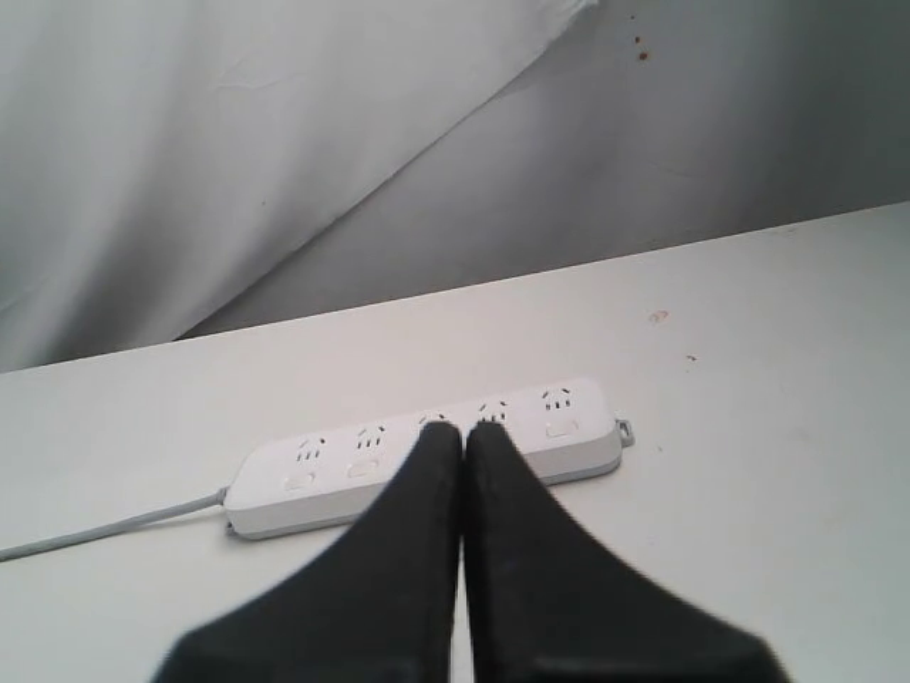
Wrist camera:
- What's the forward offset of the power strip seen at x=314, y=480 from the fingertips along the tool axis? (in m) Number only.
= 0.269
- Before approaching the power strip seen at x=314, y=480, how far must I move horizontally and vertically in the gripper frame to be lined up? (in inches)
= left by 3.3; down by 6.8
